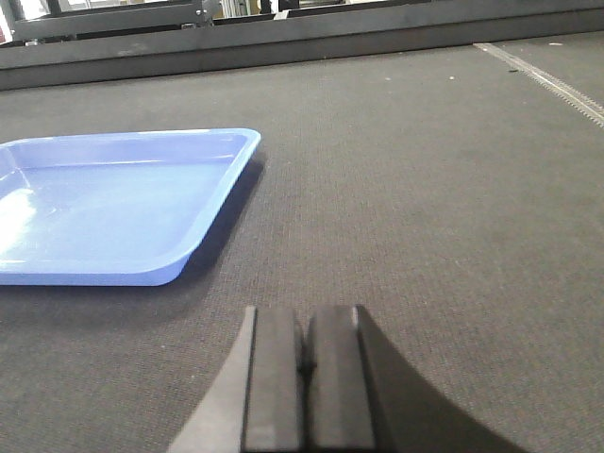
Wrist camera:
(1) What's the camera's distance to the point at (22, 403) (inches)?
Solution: 10.4 in
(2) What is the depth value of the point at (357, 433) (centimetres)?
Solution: 7.3 cm
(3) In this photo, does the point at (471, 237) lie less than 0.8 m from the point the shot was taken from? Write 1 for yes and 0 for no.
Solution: 1
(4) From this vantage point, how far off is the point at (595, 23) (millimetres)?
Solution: 900 mm
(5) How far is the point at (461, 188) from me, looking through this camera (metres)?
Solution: 0.419 m
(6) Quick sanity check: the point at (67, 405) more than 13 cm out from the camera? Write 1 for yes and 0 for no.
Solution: 1
